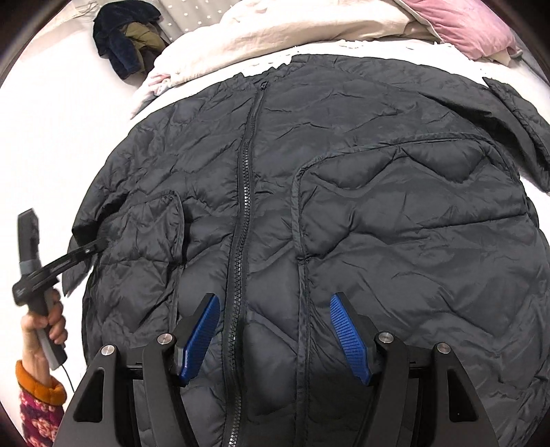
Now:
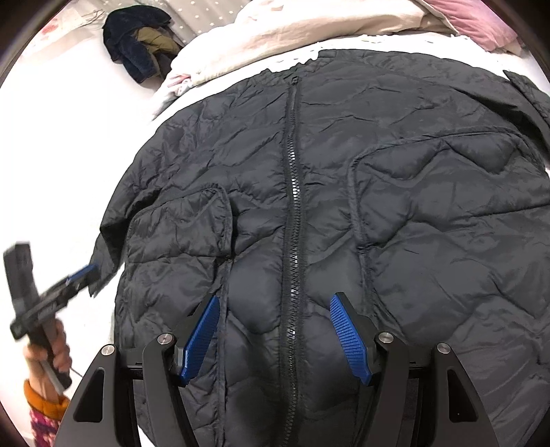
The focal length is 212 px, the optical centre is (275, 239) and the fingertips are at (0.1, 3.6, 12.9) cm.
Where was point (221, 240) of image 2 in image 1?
[174, 246]
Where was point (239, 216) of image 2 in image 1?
[192, 223]
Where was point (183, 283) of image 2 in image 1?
[140, 286]
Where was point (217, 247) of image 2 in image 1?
[170, 253]
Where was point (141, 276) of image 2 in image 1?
[107, 278]
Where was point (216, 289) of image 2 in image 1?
[168, 293]
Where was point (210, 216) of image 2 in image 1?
[165, 223]
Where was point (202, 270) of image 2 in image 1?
[157, 275]
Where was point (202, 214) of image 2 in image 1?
[160, 220]
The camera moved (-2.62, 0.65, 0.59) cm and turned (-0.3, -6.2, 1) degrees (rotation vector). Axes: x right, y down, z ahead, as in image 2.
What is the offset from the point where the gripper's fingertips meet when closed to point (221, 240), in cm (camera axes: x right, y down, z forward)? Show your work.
Match in image 1: (174, 246)
Lens distortion: too large to triangulate
Estimated depth ~ 18.8 cm
Right of the camera = (x - centre x) * depth / focal length = (221 - 275) * 18.8 / 212 = -4.8 cm
Down from the camera = (y - centre y) * depth / focal length = (240 - 239) * 18.8 / 212 = 0.1 cm
Offset = (right, down, depth) - fingertips = (-4.8, 0.1, 18.8) - (0.1, 3.6, 12.9) = (-4.9, -3.5, 5.9) cm
Would closing now pinch that exact spot? no
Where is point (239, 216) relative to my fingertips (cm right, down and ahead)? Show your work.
Match in image 1: (192, 223)
Lens distortion: too large to triangulate
Estimated depth ~ 19.9 cm
Right of the camera = (x - centre x) * depth / focal length = (239 - 275) * 19.9 / 212 = -3.4 cm
Down from the camera = (y - centre y) * depth / focal length = (216 - 239) * 19.9 / 212 = -2.2 cm
Offset = (right, down, depth) - fingertips = (-3.4, -2.2, 19.9) - (0.1, 3.6, 12.9) = (-3.5, -5.8, 7.0) cm
Would closing now pinch that exact spot? no
